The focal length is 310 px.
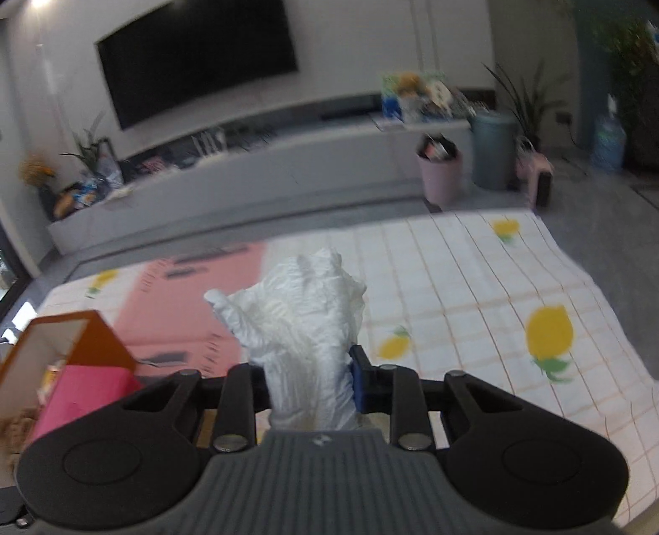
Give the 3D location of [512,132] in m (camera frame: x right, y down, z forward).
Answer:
(0.896, -0.668, 1.248)

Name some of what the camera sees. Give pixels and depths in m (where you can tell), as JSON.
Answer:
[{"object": "crumpled white cloth", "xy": [303, 325]}, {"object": "pink bin", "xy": [439, 175], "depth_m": 1.270}]

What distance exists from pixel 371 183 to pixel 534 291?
55.11 inches

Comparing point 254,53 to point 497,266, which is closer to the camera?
point 497,266

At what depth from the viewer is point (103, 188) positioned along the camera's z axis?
5.510 feet

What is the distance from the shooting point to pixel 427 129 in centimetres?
146.7

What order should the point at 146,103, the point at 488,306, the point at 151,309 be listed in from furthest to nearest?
the point at 146,103, the point at 151,309, the point at 488,306

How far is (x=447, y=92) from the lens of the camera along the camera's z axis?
1.494m

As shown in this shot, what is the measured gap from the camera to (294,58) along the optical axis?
4.510 feet

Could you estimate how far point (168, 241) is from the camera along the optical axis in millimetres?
1580

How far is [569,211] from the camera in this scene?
1.195 meters

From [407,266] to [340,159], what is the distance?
4.190ft

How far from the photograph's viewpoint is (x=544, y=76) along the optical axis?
138.8 cm

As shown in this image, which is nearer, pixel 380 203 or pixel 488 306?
pixel 488 306

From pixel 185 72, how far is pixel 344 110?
3.090ft

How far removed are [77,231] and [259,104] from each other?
62.75 inches

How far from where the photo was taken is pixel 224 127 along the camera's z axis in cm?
166.5

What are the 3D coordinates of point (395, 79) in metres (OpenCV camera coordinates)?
(0.369, -1.039, 1.497)
